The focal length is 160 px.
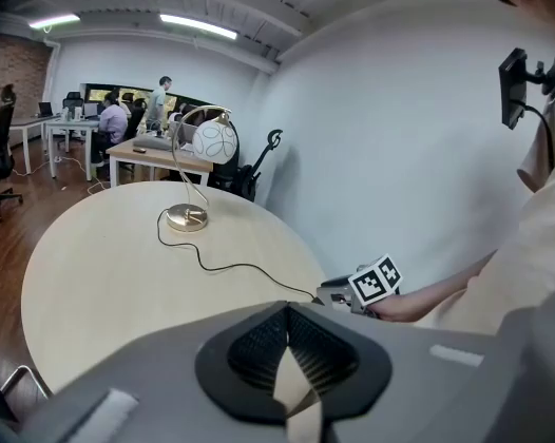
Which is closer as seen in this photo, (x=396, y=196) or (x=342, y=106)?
(x=396, y=196)

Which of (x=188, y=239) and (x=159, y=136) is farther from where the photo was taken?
(x=159, y=136)

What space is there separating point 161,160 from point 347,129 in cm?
131.3

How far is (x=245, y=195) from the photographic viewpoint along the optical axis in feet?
5.21

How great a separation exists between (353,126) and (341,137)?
12.0cm

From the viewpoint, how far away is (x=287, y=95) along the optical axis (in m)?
1.87

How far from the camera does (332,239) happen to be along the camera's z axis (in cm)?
98.0

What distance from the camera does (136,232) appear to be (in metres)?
0.41

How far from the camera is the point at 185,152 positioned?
4.089 feet

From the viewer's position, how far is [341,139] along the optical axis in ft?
3.32

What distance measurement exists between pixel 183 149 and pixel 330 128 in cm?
128.4

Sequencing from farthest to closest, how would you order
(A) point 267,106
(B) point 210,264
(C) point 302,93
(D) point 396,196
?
(A) point 267,106 → (C) point 302,93 → (D) point 396,196 → (B) point 210,264

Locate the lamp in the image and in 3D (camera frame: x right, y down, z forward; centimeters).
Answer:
[212,139], at (-17.5, -22.0, 39.0)

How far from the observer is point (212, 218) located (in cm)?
63.6

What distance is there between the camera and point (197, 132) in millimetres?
389

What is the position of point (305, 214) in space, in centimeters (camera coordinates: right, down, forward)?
(22.3, -5.6, 125.6)

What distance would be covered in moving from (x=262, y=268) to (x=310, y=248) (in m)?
0.71

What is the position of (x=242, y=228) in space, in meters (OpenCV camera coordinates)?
(-0.148, 0.028, 0.659)
